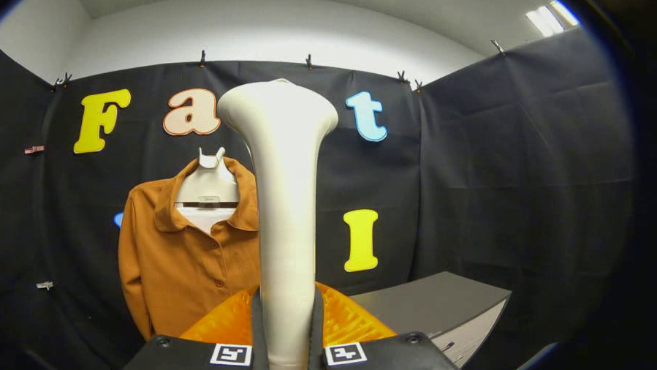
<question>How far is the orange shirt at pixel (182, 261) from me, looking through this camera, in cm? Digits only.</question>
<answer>39.2</answer>
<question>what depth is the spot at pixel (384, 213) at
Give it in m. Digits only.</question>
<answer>1.053</answer>
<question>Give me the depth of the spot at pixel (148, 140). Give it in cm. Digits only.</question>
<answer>71.4</answer>
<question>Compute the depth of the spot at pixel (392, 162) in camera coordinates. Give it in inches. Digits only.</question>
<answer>43.3</answer>
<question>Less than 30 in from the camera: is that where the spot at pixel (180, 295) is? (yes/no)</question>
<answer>yes</answer>
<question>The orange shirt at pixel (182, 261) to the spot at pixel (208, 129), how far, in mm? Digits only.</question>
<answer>619</answer>
